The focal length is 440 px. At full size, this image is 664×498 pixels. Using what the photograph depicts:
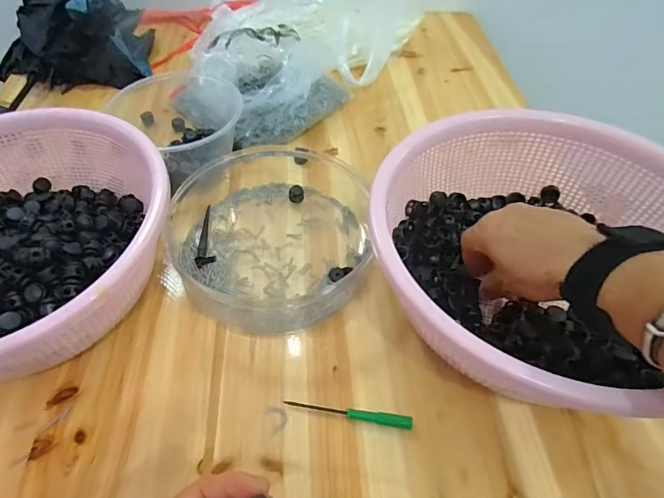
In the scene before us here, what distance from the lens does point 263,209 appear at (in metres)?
0.483

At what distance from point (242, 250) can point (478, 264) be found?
0.222 meters

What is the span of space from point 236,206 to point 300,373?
20.7 centimetres

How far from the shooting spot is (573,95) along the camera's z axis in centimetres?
192.1

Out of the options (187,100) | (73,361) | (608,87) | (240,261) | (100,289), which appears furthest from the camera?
(608,87)

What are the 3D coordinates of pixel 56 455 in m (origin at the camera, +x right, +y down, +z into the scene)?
(-0.210, 0.157, 0.318)

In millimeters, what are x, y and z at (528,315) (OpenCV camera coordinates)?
(167, 57, 400)

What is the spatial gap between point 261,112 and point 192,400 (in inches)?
13.58

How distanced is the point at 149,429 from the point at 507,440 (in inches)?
10.75

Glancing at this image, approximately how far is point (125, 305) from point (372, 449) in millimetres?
225

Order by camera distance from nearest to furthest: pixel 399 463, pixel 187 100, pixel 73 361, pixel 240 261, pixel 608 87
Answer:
1. pixel 399 463
2. pixel 73 361
3. pixel 240 261
4. pixel 187 100
5. pixel 608 87

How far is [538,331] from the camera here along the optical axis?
15.16 inches

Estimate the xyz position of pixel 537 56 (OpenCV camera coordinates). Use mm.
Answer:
(842, -797, 1926)

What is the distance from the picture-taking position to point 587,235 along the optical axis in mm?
289

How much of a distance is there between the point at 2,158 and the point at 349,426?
0.539 meters

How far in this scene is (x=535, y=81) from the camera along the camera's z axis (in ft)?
6.511

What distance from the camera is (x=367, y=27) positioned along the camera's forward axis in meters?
0.625

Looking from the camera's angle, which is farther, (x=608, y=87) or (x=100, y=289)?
(x=608, y=87)

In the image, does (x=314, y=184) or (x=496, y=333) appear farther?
(x=314, y=184)

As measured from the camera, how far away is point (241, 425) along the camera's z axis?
34.0 cm

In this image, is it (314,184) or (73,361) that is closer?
(73,361)

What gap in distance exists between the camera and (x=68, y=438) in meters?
0.326

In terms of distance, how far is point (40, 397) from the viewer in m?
0.341
